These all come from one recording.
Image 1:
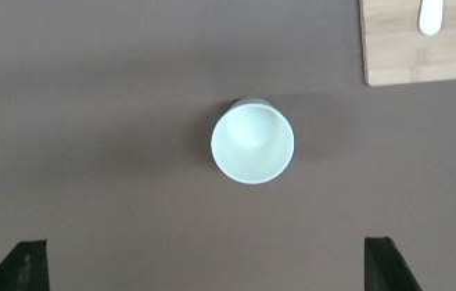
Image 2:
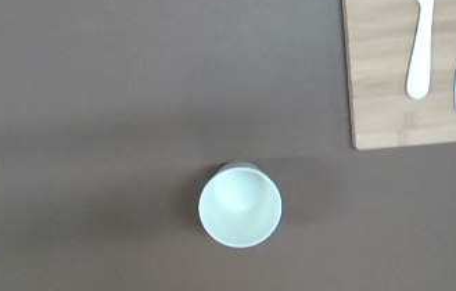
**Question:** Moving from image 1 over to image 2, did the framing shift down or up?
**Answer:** up

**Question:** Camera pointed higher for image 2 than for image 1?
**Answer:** yes

